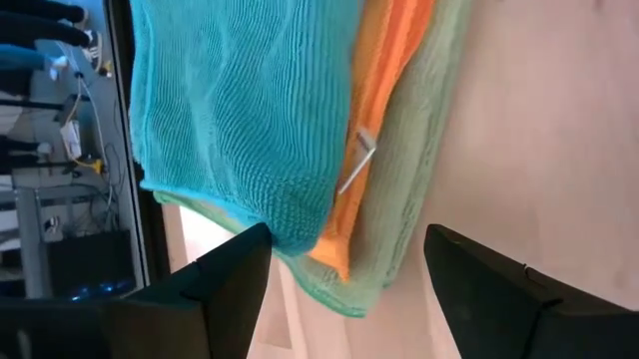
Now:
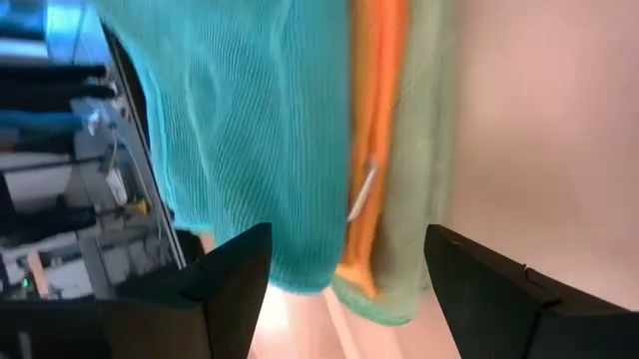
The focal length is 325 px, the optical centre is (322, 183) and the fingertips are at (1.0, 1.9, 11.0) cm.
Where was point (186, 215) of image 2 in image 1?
[157, 174]
